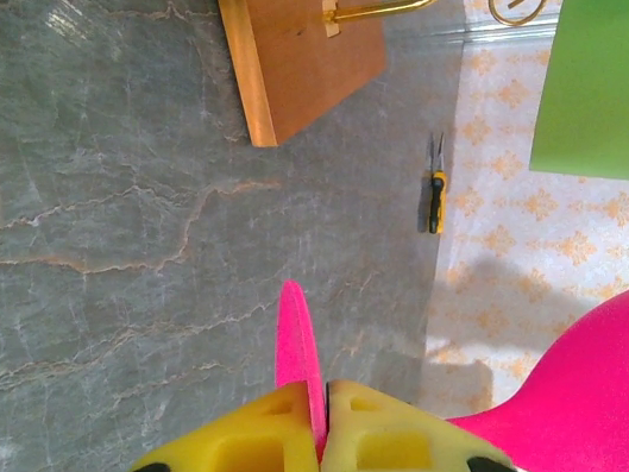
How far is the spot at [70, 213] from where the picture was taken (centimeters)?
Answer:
19 cm.
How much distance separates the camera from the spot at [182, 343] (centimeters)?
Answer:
26 cm.
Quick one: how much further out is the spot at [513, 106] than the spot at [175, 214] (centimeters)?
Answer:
62 cm.
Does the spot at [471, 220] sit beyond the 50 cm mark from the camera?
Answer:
Yes.
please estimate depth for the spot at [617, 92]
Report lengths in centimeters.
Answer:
17 cm.
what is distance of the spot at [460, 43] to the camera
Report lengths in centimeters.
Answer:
86 cm.
